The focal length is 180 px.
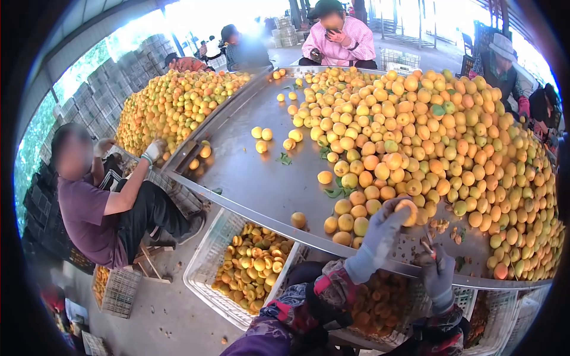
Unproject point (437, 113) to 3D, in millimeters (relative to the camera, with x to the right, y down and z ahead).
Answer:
(447, -206, 404)

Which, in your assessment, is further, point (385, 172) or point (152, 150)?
point (152, 150)

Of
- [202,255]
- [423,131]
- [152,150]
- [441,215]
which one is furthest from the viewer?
[152,150]

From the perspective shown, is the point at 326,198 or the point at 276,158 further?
the point at 276,158

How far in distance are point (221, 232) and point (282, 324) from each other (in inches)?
22.55

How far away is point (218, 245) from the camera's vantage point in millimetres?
715

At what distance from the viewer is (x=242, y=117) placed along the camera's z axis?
0.89m

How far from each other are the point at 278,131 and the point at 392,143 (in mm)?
465

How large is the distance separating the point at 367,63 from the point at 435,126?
786 mm

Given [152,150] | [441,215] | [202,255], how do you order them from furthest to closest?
[152,150]
[202,255]
[441,215]

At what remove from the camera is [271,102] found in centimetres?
95.4

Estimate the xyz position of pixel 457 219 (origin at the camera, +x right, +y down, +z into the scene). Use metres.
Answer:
(0.479, 0.115, 0.360)

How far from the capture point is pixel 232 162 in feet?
2.27

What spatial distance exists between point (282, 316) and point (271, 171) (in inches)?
18.19

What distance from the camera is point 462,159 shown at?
0.39m

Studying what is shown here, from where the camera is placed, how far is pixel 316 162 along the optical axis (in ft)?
1.97

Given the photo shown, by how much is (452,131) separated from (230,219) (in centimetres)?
94.7

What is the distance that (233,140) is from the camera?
0.77m

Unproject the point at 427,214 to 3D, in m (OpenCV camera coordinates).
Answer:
(0.352, 0.092, 0.379)

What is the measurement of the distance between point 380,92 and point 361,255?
52.4 cm

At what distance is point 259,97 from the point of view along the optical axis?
1.02 meters

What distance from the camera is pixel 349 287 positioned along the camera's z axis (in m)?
0.25

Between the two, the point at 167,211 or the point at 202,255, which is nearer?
the point at 202,255
